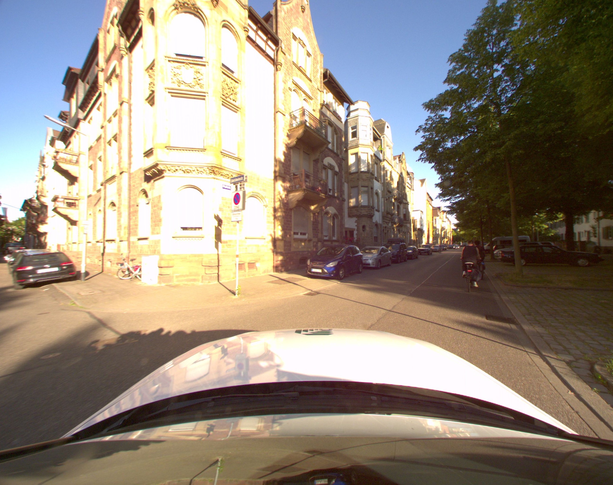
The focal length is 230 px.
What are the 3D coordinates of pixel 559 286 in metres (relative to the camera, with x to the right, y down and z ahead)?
(8.97, 1.61, 8.26)

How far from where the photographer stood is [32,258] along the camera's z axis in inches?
365

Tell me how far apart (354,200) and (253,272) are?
16.4 metres

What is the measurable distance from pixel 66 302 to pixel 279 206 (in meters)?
8.76

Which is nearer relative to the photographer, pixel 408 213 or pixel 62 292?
pixel 62 292

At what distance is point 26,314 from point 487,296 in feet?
41.4

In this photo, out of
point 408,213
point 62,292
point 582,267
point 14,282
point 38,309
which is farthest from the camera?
point 408,213

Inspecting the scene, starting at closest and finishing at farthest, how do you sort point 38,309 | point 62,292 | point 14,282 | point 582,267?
point 38,309 < point 62,292 < point 14,282 < point 582,267

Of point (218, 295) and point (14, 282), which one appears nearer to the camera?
point (218, 295)

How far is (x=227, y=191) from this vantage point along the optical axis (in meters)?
10.1

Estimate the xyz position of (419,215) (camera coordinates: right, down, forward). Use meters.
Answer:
(22.93, -5.39, 48.41)

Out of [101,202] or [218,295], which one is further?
[101,202]

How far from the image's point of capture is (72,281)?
10037 mm

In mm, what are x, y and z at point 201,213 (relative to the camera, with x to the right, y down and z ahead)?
(-4532, -1127, 9546)

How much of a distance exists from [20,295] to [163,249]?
4.53 meters

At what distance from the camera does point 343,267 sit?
1097 cm

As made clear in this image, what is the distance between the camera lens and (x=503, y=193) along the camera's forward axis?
1204 cm

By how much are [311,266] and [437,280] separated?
5.83 meters

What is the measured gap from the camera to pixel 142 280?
30.3 feet

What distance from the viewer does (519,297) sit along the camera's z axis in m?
7.06

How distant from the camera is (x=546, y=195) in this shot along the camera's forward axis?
10.3 meters

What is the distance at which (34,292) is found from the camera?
8.47 metres

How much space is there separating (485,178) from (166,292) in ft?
53.7
